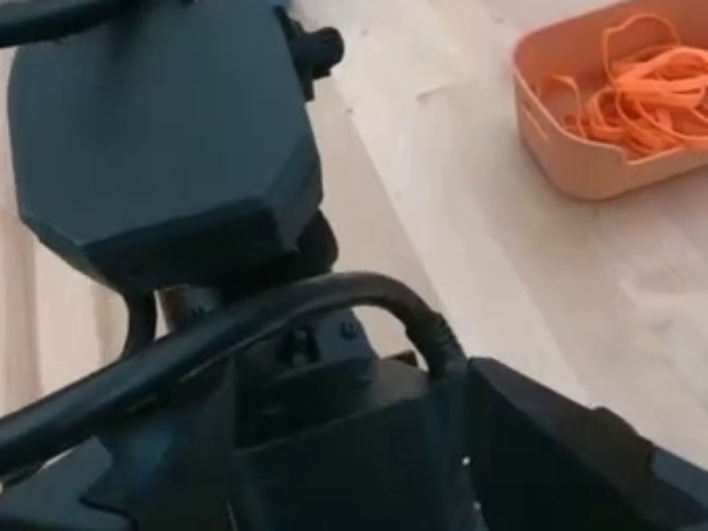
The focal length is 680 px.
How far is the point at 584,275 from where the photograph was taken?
38.5cm

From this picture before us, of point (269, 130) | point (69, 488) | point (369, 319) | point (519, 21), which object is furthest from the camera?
point (519, 21)

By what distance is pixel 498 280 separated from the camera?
38.9 cm

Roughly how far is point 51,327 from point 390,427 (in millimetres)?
335

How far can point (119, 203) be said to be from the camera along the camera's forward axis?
11.9cm

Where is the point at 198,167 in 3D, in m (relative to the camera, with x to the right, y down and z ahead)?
(-0.028, -0.018, 0.121)

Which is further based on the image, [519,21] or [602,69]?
[519,21]

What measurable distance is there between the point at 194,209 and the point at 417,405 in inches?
2.23

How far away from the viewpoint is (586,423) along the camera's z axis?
0.084 meters

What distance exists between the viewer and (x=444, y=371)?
0.140m

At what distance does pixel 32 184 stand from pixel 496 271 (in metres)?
0.304

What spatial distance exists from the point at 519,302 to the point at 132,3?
28.7 centimetres

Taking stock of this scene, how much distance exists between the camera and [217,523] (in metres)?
0.092

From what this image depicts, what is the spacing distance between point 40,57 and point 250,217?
0.195ft

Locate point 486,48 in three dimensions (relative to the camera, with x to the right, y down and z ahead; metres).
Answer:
(0.094, -0.157, 0.498)

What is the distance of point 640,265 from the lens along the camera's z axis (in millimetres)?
384

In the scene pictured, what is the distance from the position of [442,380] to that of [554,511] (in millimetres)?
59

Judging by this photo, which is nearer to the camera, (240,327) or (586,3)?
(240,327)

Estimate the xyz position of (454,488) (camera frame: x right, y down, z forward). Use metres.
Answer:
(0.020, 0.044, 0.137)

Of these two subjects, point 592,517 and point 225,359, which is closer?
point 592,517

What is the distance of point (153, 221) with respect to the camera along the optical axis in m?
0.117

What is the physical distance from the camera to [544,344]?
0.364m

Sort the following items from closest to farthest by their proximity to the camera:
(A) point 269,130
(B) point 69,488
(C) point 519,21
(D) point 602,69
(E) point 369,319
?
(B) point 69,488, (A) point 269,130, (E) point 369,319, (D) point 602,69, (C) point 519,21
